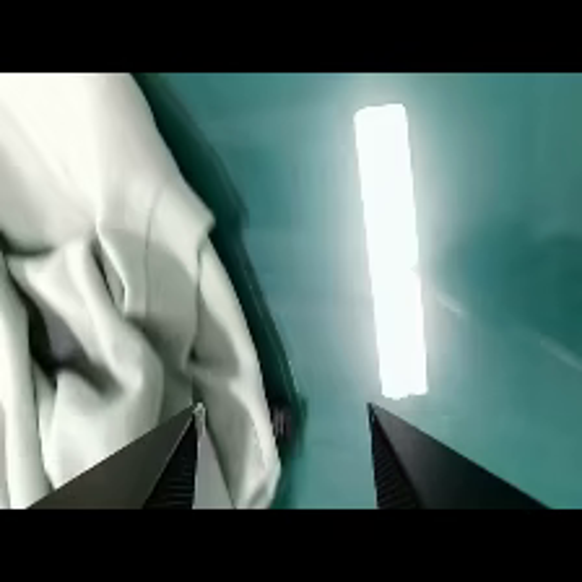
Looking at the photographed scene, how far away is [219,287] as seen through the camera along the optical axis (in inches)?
9.47

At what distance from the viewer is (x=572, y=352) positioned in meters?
0.203

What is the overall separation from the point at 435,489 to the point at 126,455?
0.065 meters

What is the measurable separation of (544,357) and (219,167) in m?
0.145

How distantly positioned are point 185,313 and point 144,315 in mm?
17

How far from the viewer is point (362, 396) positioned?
0.251 m

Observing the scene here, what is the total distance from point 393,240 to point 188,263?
81 mm

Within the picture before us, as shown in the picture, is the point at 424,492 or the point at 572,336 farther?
the point at 572,336

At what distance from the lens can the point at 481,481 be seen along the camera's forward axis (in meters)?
0.114

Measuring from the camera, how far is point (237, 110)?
23.8cm

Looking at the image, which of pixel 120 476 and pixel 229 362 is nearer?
pixel 120 476

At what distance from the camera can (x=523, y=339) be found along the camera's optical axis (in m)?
0.210

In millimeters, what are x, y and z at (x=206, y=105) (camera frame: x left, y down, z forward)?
(19, -90, 244)

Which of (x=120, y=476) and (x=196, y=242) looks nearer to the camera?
(x=120, y=476)

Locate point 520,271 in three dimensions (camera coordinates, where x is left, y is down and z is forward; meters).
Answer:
(-0.091, -0.018, 0.203)

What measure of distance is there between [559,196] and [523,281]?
0.099 feet

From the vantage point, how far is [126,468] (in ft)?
0.406

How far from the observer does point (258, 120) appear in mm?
235

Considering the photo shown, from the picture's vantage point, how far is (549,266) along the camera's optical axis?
0.198m

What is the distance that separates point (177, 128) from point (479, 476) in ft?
0.637

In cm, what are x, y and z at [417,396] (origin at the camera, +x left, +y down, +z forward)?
(-6.6, 2.9, 23.8)
